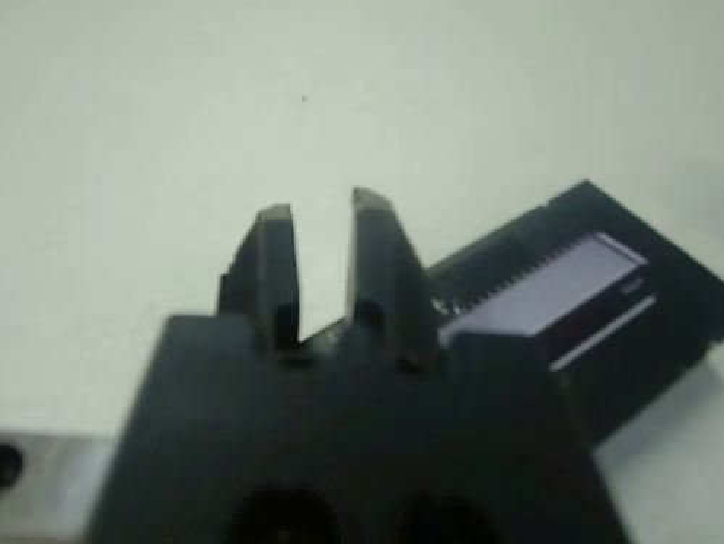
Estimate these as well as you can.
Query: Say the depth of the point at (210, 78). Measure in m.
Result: I'd say 0.230m.
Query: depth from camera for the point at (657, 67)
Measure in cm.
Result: Somewhere near 21.2cm.
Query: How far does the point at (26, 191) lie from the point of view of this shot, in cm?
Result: The point at (26, 191) sits about 18.6cm away.
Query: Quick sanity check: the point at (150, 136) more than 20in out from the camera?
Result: No
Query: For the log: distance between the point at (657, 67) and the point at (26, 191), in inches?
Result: Looks like 12.0in.
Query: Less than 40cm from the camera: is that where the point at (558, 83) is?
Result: Yes
